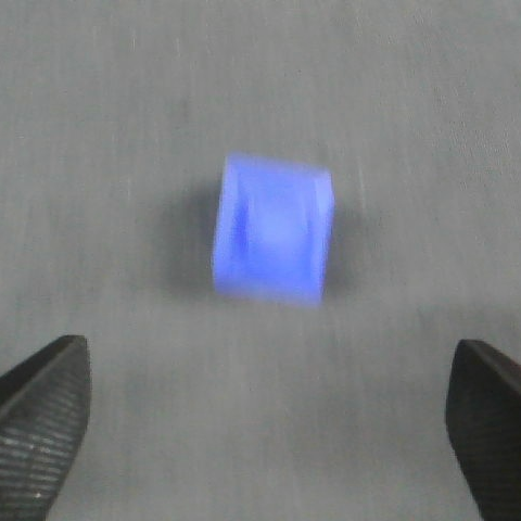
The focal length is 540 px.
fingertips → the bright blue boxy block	0.10 meters.
